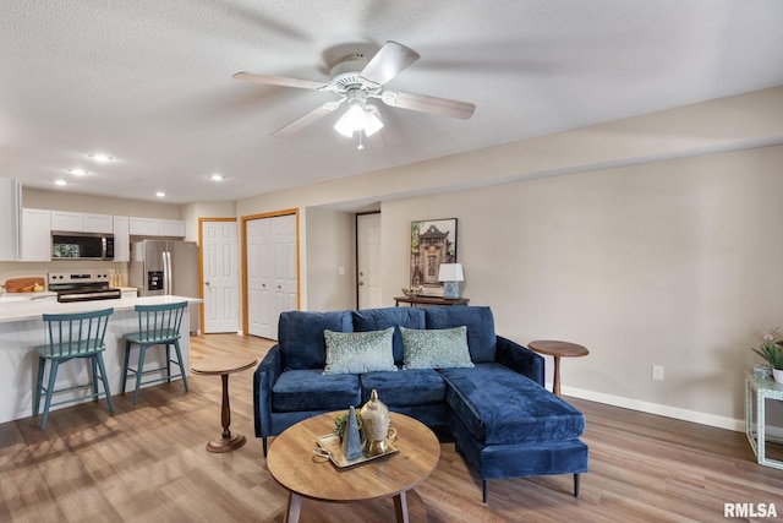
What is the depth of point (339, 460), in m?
1.661
